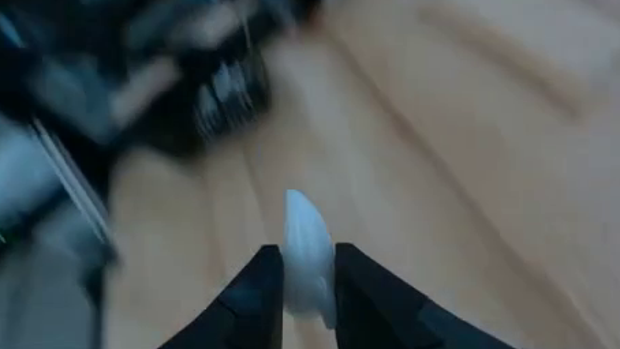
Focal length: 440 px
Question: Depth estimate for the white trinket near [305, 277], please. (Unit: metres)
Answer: ~0.108 m

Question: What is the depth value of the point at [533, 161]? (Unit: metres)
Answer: ~0.274 m

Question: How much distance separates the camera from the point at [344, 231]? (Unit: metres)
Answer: ~0.317 m

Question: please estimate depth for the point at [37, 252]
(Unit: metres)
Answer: ~0.563 m

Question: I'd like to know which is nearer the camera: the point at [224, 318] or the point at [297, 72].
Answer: the point at [224, 318]

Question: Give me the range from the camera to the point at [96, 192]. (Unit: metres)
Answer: ~0.563 m

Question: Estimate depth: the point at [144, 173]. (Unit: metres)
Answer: ~0.521 m

